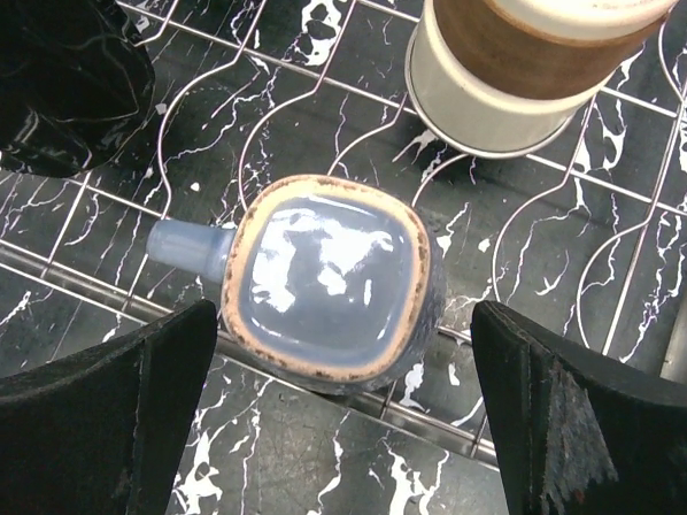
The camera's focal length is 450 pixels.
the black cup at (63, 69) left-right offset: 9.5 cm left
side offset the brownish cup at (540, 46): 5.5 cm right
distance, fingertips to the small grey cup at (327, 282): 5.5 cm
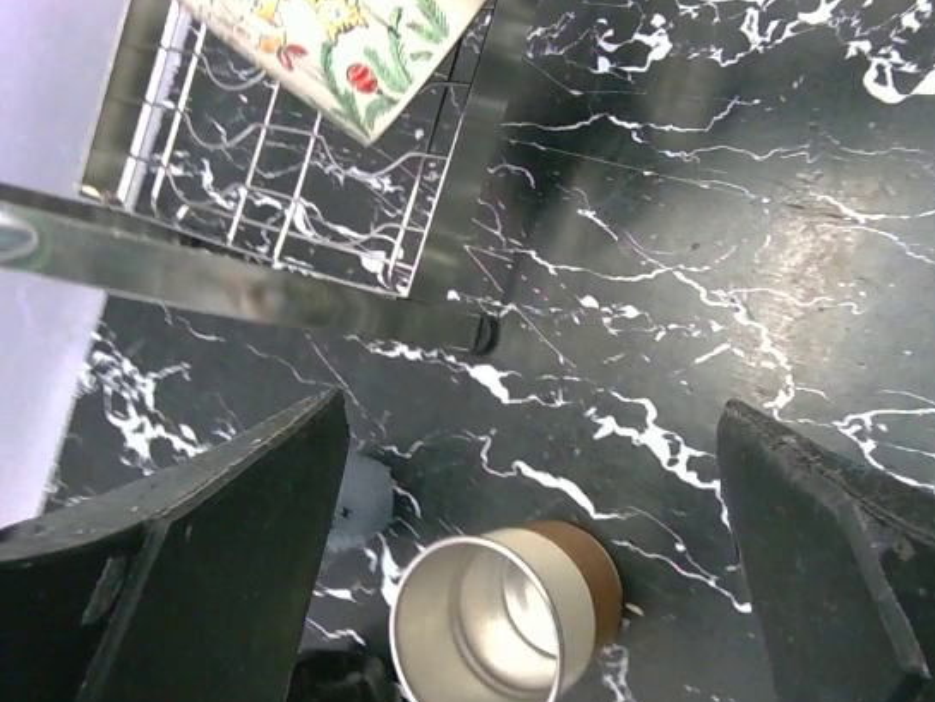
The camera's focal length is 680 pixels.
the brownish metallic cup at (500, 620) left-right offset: 1.6 cm left
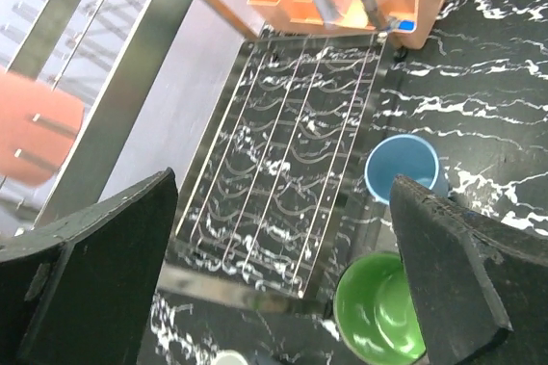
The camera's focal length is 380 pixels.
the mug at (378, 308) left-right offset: 11.1 cm right
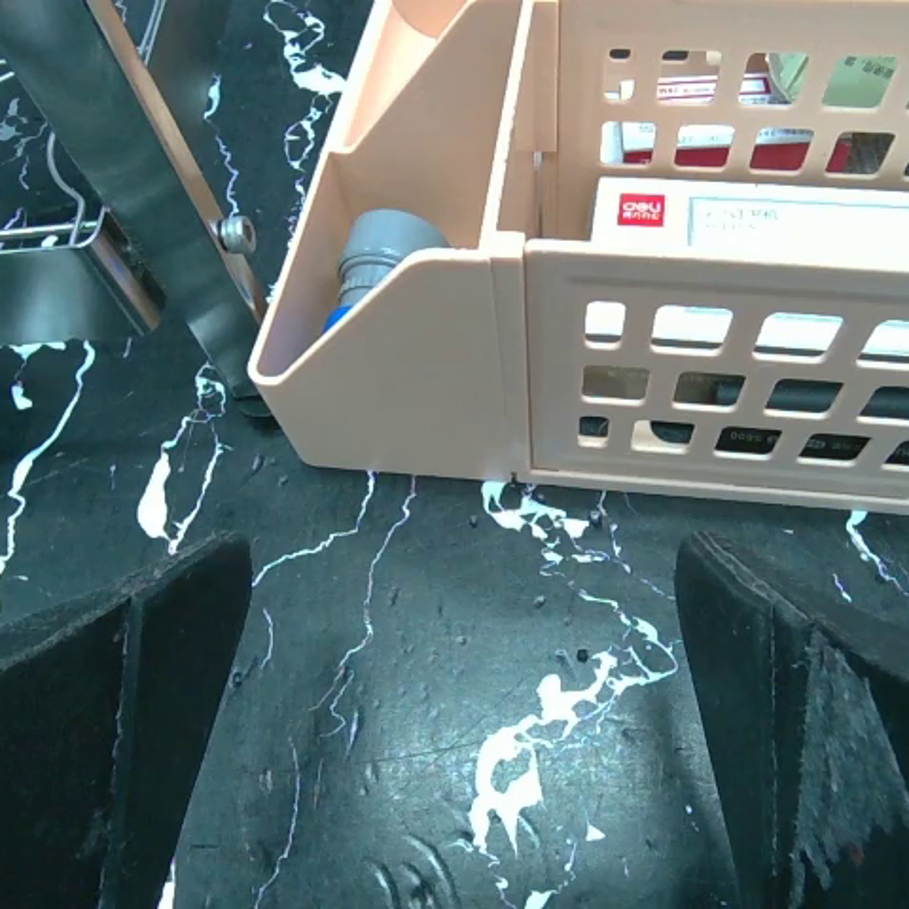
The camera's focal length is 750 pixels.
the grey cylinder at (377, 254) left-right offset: 2.6 cm left
